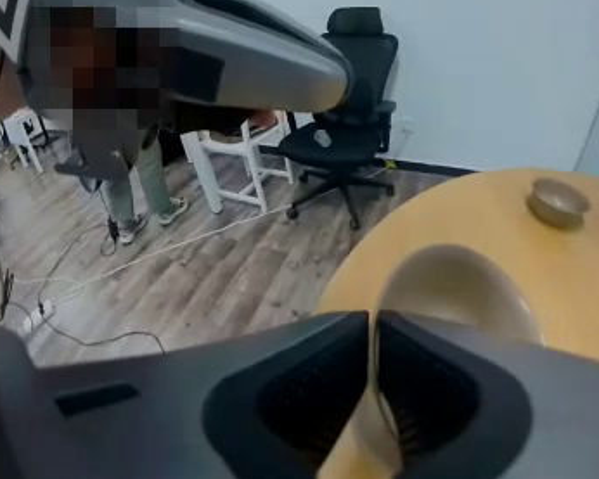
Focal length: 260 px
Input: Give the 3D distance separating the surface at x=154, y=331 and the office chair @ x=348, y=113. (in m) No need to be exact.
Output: 1.5 m
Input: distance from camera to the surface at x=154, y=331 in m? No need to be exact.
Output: 1.2 m
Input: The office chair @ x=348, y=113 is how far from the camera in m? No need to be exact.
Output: 1.4 m
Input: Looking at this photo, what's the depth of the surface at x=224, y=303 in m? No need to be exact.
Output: 1.2 m
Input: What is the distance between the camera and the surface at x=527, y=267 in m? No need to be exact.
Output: 0.3 m
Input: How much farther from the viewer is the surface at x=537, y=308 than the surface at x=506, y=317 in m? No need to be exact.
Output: 0.1 m
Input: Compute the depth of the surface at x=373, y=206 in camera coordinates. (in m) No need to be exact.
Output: 1.6 m
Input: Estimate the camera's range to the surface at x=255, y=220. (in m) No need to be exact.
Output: 1.6 m
